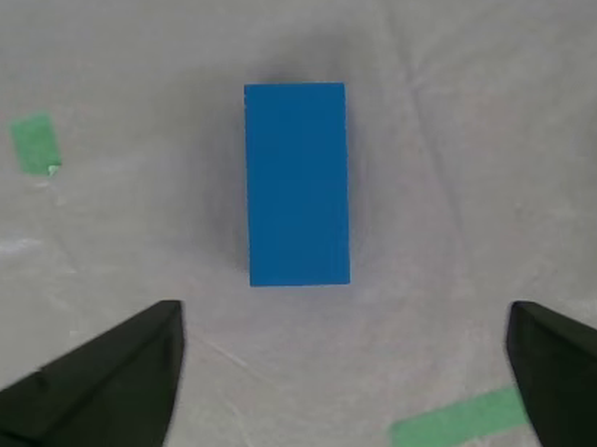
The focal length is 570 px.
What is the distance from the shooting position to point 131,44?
0.255 metres

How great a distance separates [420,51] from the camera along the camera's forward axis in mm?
259

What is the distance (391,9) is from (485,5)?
1.69 inches

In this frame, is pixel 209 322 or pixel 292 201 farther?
pixel 209 322

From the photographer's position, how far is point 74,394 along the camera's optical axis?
6.7 centimetres

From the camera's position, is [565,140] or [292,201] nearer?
[292,201]

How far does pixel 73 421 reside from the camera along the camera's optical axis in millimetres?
64

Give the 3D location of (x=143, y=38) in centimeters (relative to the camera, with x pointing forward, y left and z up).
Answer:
(25.5, 7.0, 8.3)

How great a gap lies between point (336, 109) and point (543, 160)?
106 mm

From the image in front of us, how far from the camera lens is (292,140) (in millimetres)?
219

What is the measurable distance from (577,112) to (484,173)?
51 millimetres

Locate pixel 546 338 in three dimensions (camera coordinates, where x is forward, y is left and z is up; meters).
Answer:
(0.091, -0.040, -0.018)

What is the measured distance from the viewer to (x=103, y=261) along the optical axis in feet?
0.837

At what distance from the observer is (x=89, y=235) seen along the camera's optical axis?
255 millimetres

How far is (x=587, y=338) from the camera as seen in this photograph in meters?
0.086

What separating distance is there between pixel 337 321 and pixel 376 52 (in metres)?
0.122

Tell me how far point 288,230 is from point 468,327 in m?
0.100

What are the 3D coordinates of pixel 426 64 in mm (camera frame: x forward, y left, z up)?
(259, -57, 72)

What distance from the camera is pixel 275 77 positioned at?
0.844 feet

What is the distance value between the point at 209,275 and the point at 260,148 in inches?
2.70
